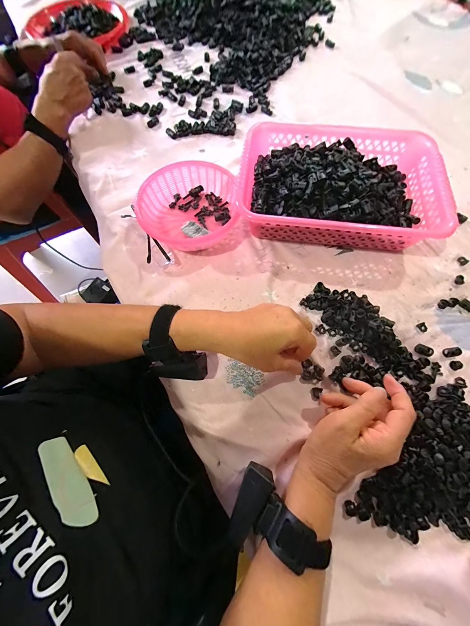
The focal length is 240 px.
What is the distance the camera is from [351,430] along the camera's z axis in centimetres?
23.9

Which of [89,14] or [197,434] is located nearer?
[197,434]

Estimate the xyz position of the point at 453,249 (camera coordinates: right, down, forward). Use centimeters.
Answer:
(36.1, -10.3, 40.6)

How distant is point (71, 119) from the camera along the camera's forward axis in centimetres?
51.1

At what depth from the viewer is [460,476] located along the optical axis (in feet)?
0.896

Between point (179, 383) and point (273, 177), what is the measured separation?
0.344 metres

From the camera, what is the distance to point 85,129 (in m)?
0.523

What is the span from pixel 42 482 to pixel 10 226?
67.1 cm

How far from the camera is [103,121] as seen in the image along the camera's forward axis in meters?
0.536

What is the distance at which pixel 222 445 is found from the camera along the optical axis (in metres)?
0.301

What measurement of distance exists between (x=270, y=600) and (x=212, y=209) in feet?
1.630

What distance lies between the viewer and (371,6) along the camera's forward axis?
72.3 centimetres

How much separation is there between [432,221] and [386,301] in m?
0.136

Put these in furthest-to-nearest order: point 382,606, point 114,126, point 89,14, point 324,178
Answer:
1. point 89,14
2. point 114,126
3. point 324,178
4. point 382,606

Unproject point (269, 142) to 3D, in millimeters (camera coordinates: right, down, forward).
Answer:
(60, -298, 434)

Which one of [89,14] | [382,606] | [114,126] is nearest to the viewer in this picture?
[382,606]

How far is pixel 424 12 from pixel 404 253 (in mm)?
852

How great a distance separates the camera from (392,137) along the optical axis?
1.359 feet

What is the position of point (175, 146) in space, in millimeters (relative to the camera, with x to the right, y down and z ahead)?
(-119, -332, 496)

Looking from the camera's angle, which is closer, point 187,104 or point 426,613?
point 426,613

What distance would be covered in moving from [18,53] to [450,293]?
1.010 m

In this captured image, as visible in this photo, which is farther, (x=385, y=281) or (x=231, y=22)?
(x=231, y=22)

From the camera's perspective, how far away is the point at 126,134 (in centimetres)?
52.2
